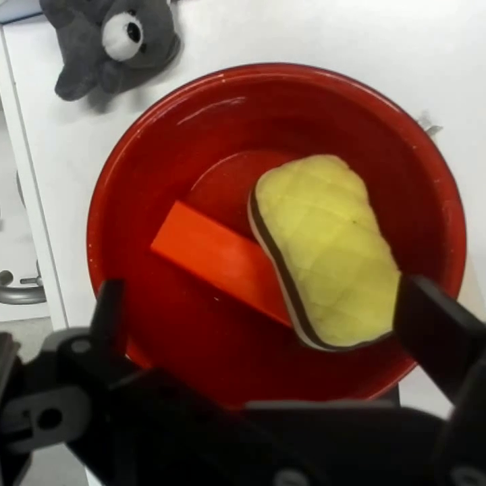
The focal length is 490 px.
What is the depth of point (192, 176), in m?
0.263
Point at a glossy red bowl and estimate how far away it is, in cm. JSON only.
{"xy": [162, 183], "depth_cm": 25.5}
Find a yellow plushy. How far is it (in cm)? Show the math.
Pixel: (327, 250)
Opposite edges: (290, 161), (364, 345)
Span in pixels = √((364 - 290)² + (345 - 161)²) = 198 px
True span ≈ 8.5 cm
Distance from the camera = focal length × true span / span in pixels = 490 × 8.5 / 198 = 21.0 cm
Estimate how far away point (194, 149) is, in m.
0.247
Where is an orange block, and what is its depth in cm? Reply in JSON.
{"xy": [209, 252], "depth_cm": 25.0}
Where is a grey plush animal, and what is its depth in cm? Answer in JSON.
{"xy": [121, 40], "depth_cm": 21.8}
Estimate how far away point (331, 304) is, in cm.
20.3
